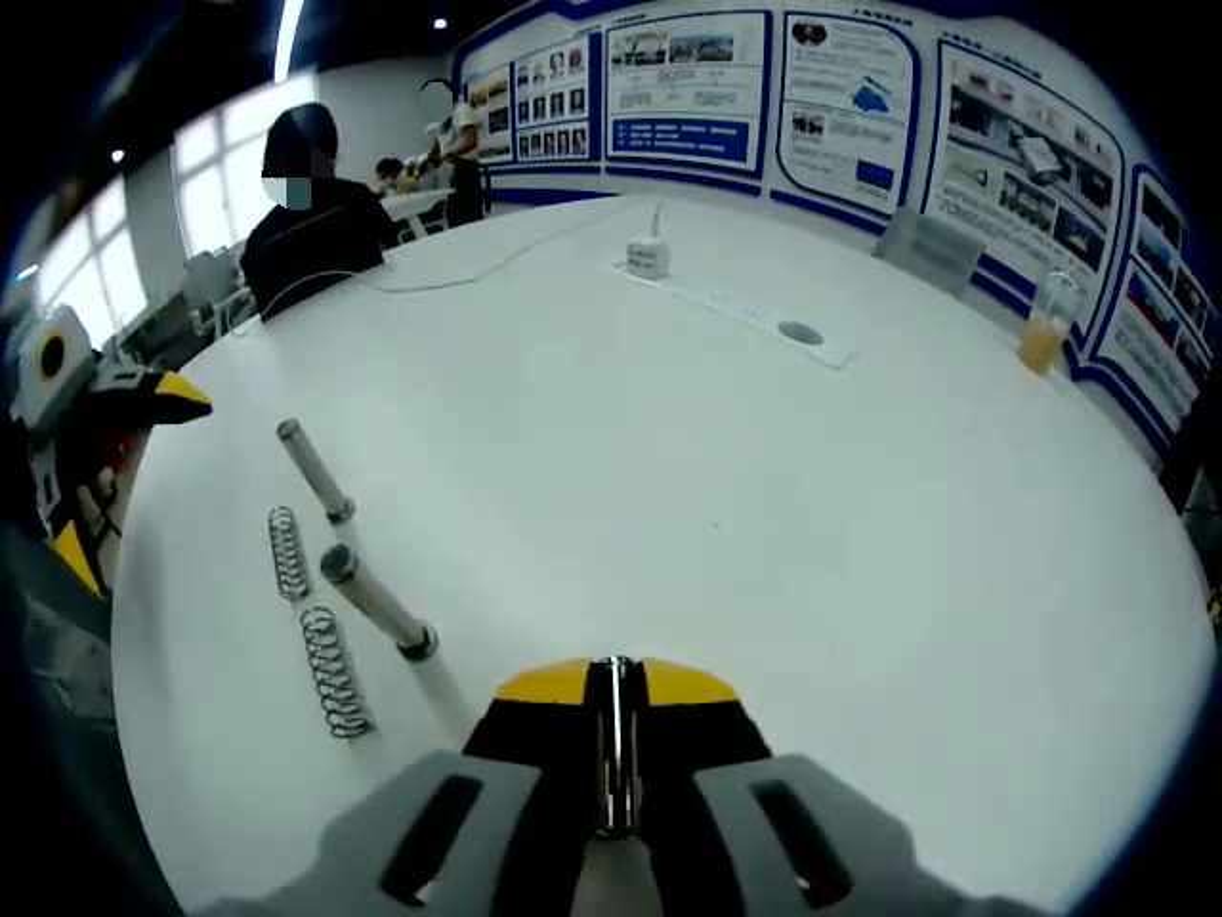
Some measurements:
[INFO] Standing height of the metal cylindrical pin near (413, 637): 0.057 metres
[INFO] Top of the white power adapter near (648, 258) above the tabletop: 0.039 metres
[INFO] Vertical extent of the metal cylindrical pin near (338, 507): 0.057 metres
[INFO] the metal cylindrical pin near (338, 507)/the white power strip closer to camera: the metal cylindrical pin
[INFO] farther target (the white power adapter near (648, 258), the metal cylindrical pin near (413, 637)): the white power adapter
